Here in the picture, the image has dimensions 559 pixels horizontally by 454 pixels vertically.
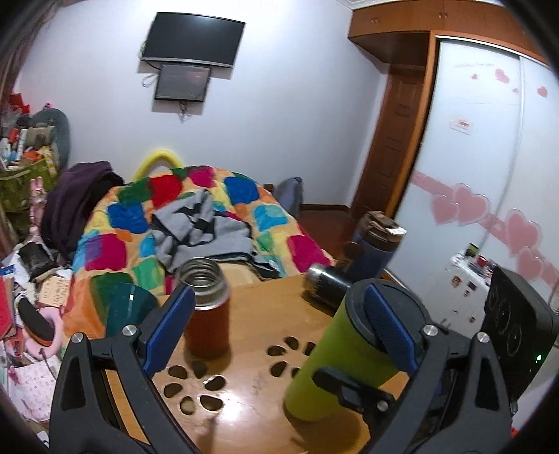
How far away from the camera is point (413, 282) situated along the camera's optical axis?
1.32m

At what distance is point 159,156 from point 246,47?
3.840ft

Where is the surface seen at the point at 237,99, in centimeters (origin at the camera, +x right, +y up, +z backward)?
(-35.2, 106.1, -154.4)

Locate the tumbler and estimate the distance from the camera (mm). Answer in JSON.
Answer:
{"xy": [328, 363], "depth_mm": 115}

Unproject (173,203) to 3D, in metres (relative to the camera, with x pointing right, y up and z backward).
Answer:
(-0.359, 0.077, -0.663)

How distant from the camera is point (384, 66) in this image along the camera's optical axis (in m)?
1.87

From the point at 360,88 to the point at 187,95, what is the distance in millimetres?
1841

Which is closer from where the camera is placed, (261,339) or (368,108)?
(261,339)

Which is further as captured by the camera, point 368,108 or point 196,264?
point 368,108

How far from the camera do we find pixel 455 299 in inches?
26.05

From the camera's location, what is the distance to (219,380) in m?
0.20

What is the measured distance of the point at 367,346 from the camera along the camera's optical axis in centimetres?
9.3

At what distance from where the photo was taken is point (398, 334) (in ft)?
0.23

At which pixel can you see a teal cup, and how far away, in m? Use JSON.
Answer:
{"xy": [122, 310], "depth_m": 0.183}

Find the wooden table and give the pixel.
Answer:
(244, 415)

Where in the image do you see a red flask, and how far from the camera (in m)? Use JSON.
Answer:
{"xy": [206, 307], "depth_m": 0.178}

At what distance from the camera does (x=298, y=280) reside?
40.1 cm

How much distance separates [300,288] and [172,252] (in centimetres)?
39.3

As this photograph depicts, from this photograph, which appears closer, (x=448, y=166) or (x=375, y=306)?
(x=375, y=306)

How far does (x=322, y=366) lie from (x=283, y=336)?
0.19 m

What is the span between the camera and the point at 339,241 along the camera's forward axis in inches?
82.35
